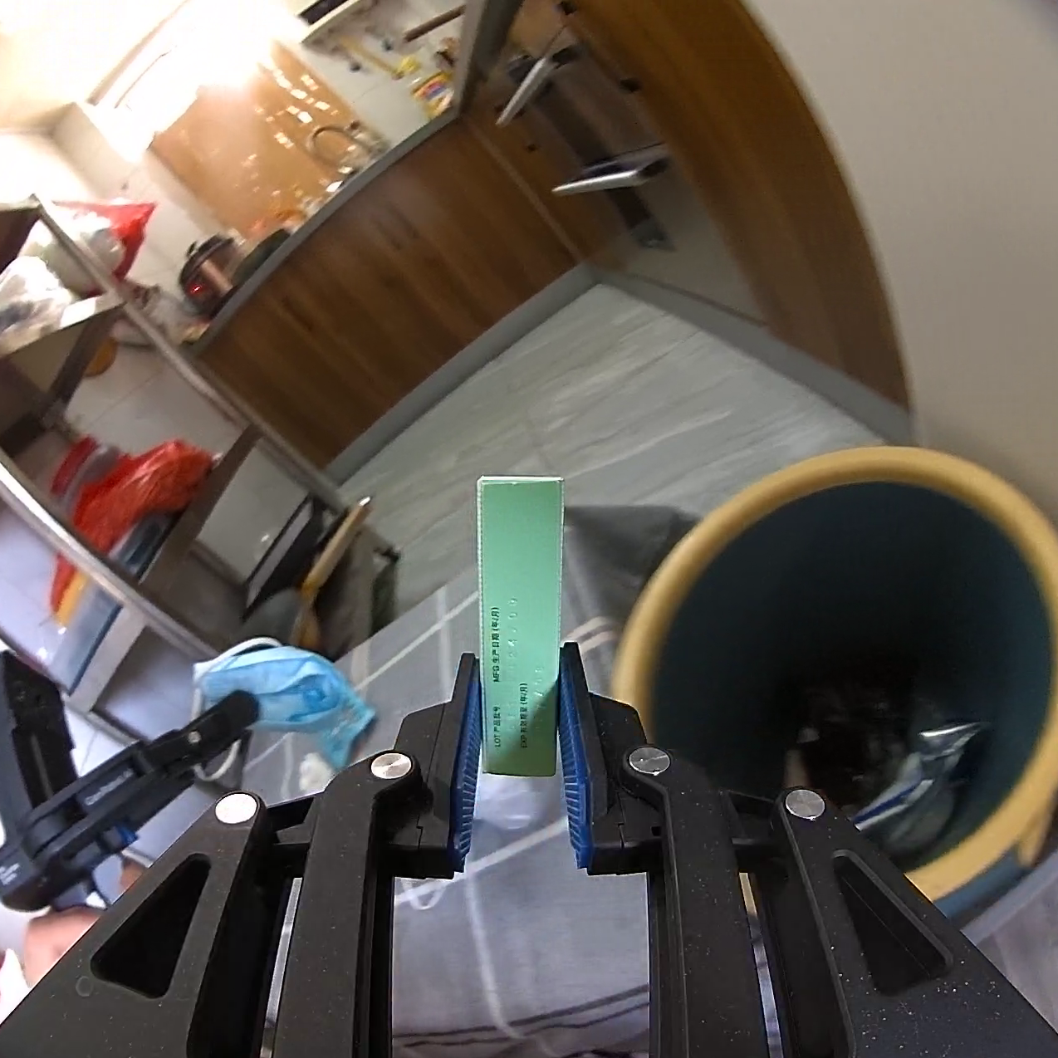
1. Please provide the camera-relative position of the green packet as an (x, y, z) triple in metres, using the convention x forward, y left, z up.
(0.104, 0.001, 0.006)
